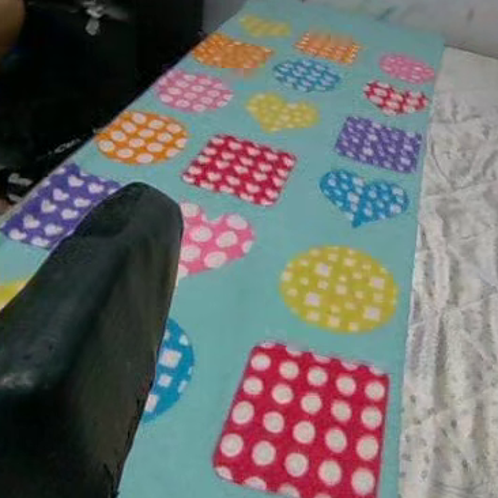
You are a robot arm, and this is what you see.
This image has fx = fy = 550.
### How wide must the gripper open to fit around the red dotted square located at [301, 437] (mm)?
Around 133 mm.

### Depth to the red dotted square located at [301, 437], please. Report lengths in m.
Around 0.468 m.

